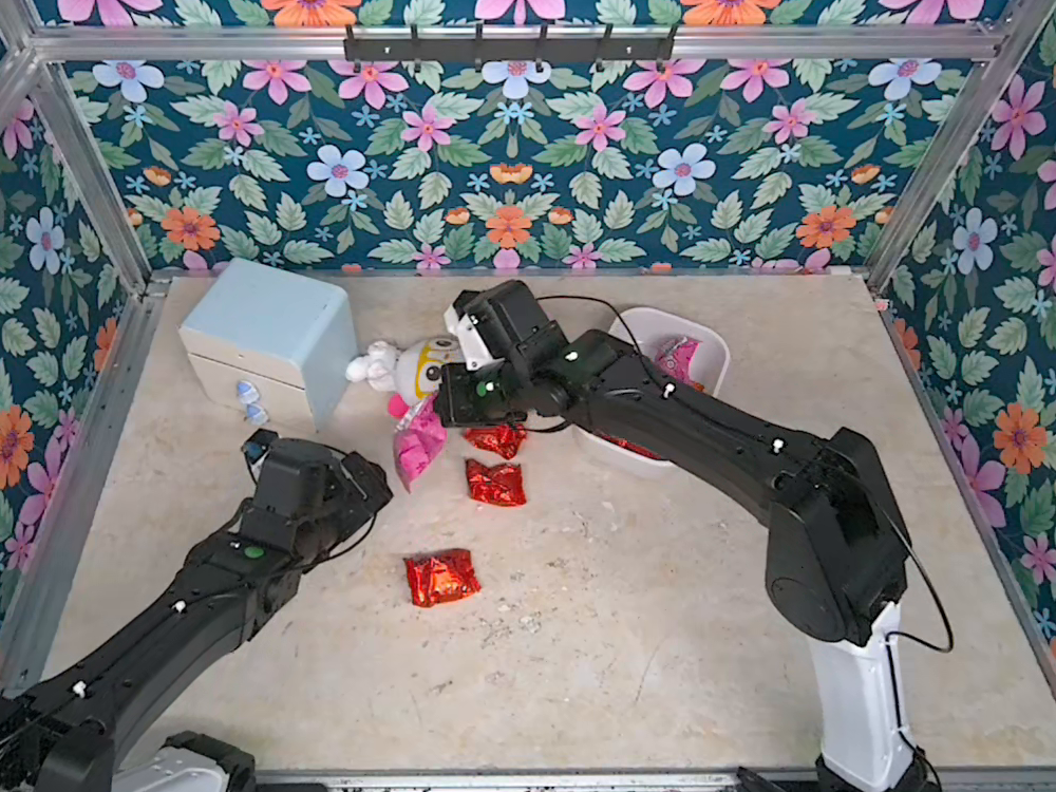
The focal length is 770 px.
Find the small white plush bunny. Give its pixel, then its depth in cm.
(375, 365), 105.7 cm
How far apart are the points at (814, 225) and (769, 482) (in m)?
0.797
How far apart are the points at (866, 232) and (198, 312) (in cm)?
100.4
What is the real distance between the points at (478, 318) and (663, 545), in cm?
41.0
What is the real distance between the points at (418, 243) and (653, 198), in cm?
36.6
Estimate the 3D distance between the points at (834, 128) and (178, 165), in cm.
92.2
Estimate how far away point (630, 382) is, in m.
0.627
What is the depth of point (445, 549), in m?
0.937
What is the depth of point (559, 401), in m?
0.660
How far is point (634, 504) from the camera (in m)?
0.974
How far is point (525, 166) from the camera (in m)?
1.120
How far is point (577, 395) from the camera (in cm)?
65.8
